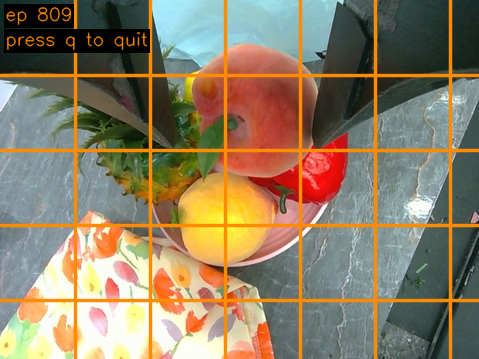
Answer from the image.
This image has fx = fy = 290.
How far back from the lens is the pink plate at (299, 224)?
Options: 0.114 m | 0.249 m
0.249 m
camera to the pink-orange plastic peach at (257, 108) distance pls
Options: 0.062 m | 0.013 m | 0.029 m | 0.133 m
0.133 m
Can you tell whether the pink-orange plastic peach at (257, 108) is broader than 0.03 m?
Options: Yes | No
Yes
